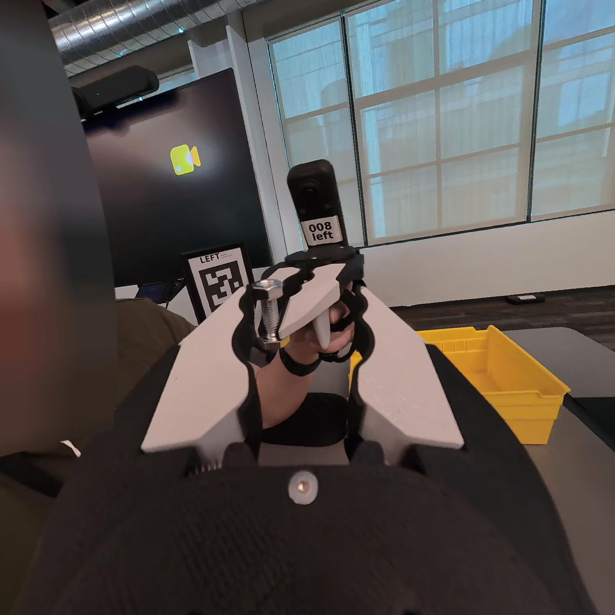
Question: In this picture, how far from the camera is the spot at (568,168) (metres)? No need to be exact. Answer in JSON.
Answer: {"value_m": 2.3}

Question: please estimate depth for the spot at (384,95)
In metres, please. No need to be exact. Answer in JSON.
Answer: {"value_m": 2.4}

Question: Camera-to-spot at (570,296) range (metres)? No need to be exact. Answer in JSON.
Answer: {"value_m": 2.5}

Question: Nearer to camera: the spot at (277,208), or the spot at (222,114)? Answer in JSON.
Answer: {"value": "spot at (222,114)"}

Question: Estimate the distance that separates the spot at (446,250) and the spot at (222,114). In metres, please. No need to be exact. Answer in JSON.
Answer: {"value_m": 2.3}

Question: More than 1 metre between the camera and the spot at (446,250)? Answer in JSON.
Answer: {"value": true}

Question: Guess how far the spot at (539,122) is from the lens. In metres, please. No need to be exact. Answer in JSON.
Answer: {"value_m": 2.3}

